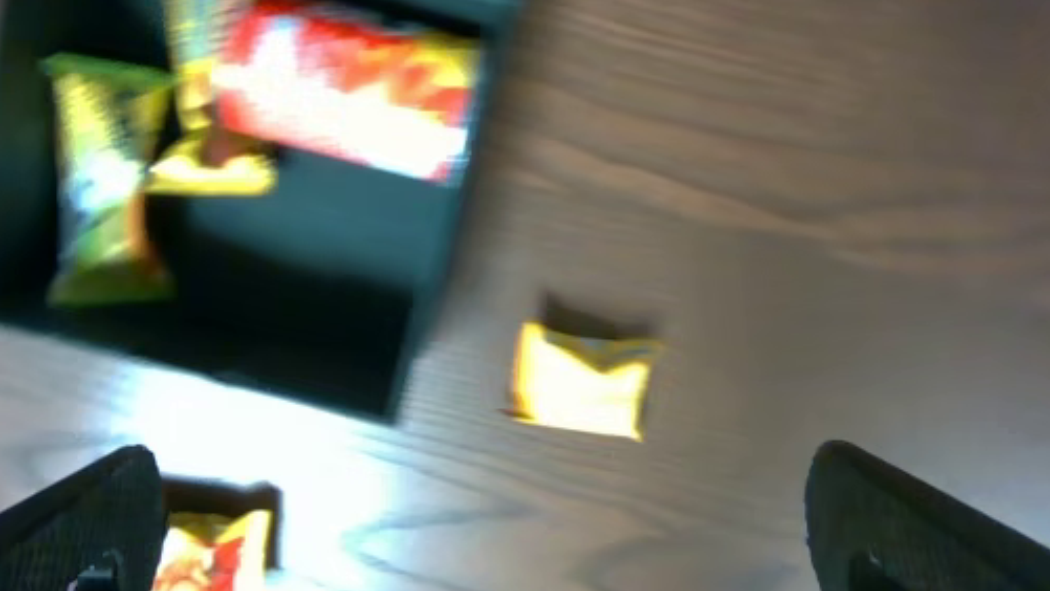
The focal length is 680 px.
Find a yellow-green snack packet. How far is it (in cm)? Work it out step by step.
Position in the image: (110, 93)
Endpoints: (107, 61), (107, 302)
Size in pixels = 302 - 61 = 241 px
Actual size ≈ 11.3 cm
Distance = focal length × actual size / size in pixels = 680 × 11.3 / 241 = 31.9 cm
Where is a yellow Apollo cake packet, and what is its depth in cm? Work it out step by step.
Position in the image: (579, 376)
Endpoints: (513, 370), (644, 389)
Size in pixels = √((644 - 513)² + (389 - 370)²) = 132 px
Actual size ≈ 6.7 cm
Distance = focal length × actual size / size in pixels = 680 × 6.7 / 132 = 34.5 cm
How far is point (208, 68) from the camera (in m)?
0.313
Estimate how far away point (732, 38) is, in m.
0.340
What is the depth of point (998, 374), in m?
0.371
